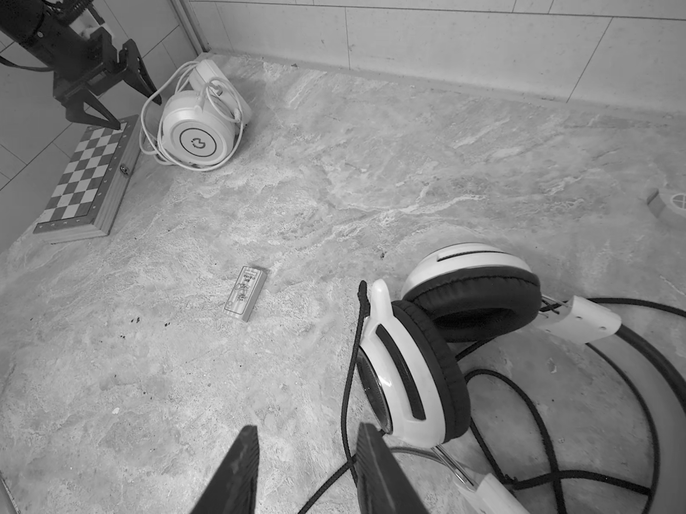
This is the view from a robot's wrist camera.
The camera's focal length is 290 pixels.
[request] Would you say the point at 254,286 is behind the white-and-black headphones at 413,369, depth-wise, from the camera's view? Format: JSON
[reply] {"answer": true}
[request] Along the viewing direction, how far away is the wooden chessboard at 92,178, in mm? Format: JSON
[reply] {"answer_mm": 448}
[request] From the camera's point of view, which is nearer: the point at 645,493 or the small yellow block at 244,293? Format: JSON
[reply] {"answer": "point at 645,493"}
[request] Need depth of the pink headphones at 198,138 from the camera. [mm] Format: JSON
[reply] {"answer_mm": 408}
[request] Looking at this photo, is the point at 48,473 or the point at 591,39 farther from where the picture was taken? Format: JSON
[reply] {"answer": "point at 591,39"}
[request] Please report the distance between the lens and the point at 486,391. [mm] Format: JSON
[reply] {"answer_mm": 266}
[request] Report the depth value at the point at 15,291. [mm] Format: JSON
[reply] {"answer_mm": 394}
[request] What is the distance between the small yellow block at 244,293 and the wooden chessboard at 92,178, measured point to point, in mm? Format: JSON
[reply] {"answer_mm": 373}
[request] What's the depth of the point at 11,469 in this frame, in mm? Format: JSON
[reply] {"answer_mm": 270}
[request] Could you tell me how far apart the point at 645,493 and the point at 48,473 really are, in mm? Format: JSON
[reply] {"answer_mm": 543}
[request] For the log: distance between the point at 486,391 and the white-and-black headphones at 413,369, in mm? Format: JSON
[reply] {"answer_mm": 118}
